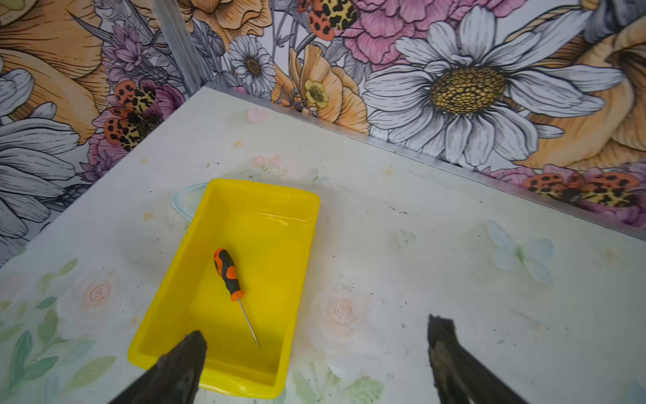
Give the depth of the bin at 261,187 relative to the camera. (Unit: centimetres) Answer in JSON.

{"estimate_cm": 35.8}

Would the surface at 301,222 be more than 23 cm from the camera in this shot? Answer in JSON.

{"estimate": true}

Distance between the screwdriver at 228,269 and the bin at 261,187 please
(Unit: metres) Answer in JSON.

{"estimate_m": 0.128}

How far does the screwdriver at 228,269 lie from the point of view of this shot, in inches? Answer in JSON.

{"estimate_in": 13.5}

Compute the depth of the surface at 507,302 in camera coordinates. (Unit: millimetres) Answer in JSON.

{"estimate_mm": 341}

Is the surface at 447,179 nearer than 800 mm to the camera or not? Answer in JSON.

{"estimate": true}

